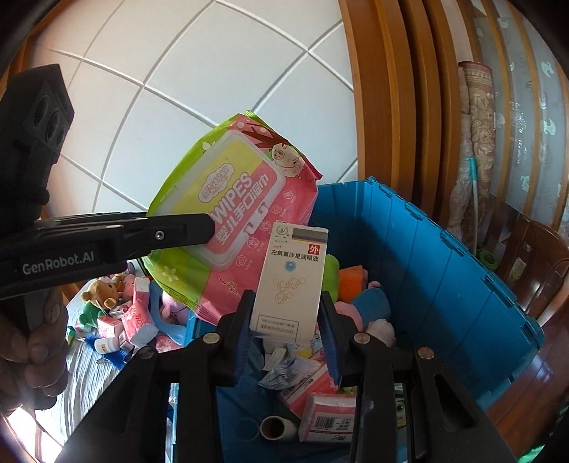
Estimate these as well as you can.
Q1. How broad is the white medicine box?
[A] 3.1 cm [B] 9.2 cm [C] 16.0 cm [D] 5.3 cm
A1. A

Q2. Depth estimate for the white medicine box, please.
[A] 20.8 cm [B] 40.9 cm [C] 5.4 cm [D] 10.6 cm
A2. D

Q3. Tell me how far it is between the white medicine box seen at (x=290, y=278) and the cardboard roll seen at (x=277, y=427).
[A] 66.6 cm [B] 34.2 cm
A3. B

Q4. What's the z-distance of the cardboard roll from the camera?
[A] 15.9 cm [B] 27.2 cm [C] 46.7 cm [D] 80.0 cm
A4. B

